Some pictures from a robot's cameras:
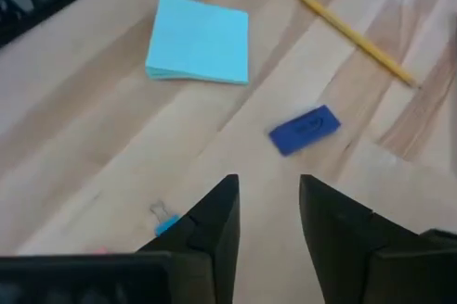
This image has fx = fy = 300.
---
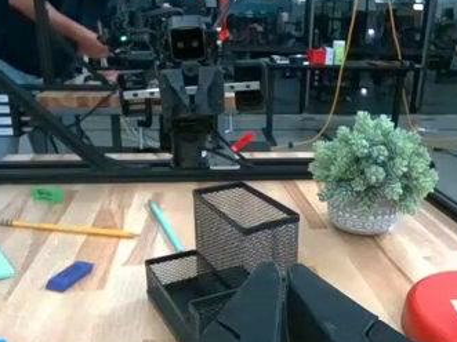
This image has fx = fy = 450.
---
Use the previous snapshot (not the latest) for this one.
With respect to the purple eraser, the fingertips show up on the left side of the frame.
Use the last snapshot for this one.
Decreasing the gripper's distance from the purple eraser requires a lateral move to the left.
